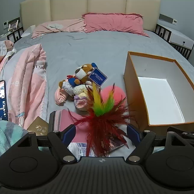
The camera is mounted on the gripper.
The depth at the blue tag @ (97, 77) is 12.8 inches.
From where the picture was taken, the gold card @ (38, 127) is about 9.3 inches away.
Measured from the camera, the brown plush dog @ (83, 71) is 12.4 inches away.
Measured in 3D, the distance from the empty orange box @ (132, 83) to the pink card @ (70, 119) is 7.6 inches.
The printed packet @ (80, 147) appears at a camera distance of 8.5 inches.
Point (82, 109) sits 11.5 inches from the camera.
